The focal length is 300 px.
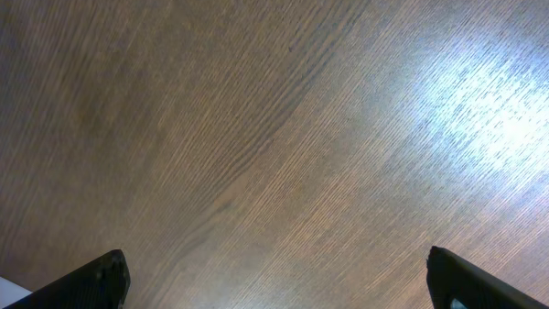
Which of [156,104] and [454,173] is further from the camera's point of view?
[454,173]

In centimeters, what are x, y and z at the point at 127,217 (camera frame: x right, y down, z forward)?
(-15.2, 6.5, 30.3)

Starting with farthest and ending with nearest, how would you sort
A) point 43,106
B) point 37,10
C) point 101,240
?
point 101,240
point 43,106
point 37,10

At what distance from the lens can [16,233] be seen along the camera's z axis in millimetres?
310

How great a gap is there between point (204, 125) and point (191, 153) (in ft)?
0.102

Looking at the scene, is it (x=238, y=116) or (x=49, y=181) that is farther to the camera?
(x=49, y=181)

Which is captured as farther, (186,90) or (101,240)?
(101,240)

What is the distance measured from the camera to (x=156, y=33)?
24.9cm

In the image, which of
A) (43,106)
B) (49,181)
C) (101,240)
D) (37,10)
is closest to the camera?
(37,10)

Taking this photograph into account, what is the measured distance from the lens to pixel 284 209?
0.300 metres

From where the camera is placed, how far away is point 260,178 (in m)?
0.289

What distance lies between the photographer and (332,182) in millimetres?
291

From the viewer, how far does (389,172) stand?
0.288 metres

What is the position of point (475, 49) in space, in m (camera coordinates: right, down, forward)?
(0.171, -0.089, 0.253)

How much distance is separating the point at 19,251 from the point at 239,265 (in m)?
0.242

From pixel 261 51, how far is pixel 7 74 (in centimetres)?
22.7

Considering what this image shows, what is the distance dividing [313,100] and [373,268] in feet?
0.640

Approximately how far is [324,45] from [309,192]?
0.446ft

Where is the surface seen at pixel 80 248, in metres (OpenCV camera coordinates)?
(-0.210, 0.102, 0.315)

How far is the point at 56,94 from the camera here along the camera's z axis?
0.869 ft

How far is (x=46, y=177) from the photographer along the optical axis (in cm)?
29.0

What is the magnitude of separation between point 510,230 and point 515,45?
18.5cm

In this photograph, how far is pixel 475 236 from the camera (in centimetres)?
31.0
